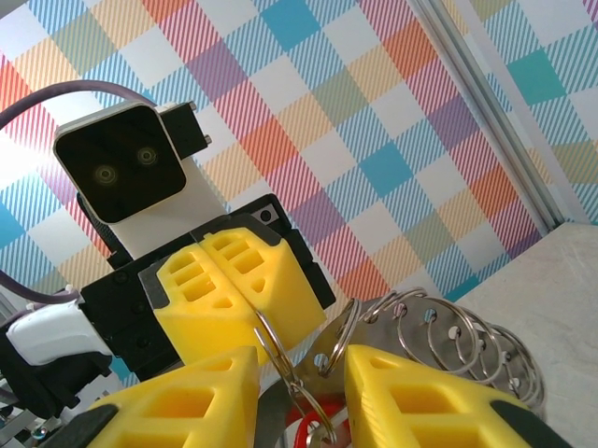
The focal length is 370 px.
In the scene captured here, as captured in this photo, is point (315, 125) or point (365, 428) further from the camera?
point (315, 125)

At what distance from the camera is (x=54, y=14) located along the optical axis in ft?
2.193

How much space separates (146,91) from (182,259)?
2.155 ft

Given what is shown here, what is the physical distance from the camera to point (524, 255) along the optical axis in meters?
0.731

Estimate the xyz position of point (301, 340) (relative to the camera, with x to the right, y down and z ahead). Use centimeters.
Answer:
(0.2, 3.5, 11.3)

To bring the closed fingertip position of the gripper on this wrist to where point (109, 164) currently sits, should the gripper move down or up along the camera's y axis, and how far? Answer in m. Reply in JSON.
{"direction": "up", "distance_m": 0.061}

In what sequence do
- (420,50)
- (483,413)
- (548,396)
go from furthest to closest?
1. (420,50)
2. (548,396)
3. (483,413)

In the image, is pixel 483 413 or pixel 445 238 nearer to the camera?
pixel 483 413

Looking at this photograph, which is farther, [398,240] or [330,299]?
[398,240]

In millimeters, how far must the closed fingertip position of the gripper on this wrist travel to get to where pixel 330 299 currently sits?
101

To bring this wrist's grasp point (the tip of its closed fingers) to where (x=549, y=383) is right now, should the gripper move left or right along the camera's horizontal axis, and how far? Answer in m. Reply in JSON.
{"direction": "right", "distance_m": 0.326}

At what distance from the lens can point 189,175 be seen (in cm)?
17.9

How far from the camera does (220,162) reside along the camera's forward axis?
725 millimetres

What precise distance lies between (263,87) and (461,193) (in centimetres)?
47.0

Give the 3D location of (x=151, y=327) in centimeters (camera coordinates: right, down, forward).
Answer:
(-6.5, 4.6, 16.5)

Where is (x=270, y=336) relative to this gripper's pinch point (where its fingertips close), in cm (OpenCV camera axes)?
(-0.8, -0.4, 0.8)

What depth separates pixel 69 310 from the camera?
1.098 feet

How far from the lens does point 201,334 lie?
0.110 metres

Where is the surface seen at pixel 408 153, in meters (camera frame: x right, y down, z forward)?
(0.238, -0.149, 0.762)

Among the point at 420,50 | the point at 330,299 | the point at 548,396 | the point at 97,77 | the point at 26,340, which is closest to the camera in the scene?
the point at 330,299

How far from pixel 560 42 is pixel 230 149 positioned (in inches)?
22.53

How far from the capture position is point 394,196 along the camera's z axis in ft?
2.520

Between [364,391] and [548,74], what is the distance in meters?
0.728

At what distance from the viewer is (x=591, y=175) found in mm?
651

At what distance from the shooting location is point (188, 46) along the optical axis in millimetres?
698

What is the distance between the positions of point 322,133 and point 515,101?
375mm

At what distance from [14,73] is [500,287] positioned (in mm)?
992
